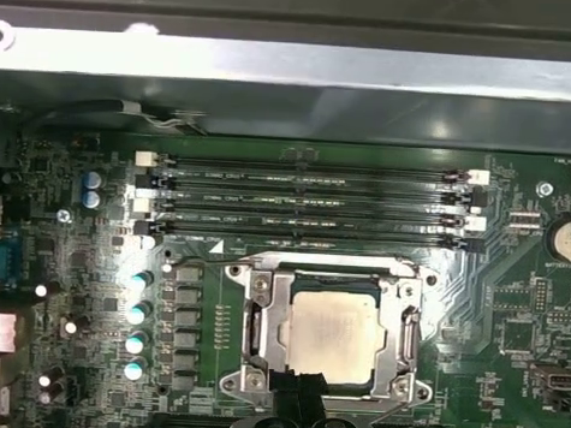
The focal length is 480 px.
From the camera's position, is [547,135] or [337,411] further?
[337,411]

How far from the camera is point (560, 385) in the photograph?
0.747 feet

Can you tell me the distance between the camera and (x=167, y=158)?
8.56 inches

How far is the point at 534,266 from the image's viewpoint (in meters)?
0.236

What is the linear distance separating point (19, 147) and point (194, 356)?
0.130 meters

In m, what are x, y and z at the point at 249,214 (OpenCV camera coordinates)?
(-0.017, 0.000, 0.227)

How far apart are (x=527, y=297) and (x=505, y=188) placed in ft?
0.181

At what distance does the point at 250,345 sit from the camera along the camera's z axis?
227 mm

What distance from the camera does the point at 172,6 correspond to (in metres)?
0.075

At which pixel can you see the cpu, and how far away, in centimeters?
(337,332), 22.5 centimeters

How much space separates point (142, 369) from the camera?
0.225 meters

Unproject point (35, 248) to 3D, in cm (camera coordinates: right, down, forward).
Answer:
(-12.0, 1.7, 22.4)

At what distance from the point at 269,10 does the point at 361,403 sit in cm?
20.3

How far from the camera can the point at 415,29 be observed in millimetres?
78

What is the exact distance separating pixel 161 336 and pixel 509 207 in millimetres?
180

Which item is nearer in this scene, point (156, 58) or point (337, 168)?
point (156, 58)

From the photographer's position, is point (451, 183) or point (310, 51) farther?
point (451, 183)

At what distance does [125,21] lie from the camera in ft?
0.247
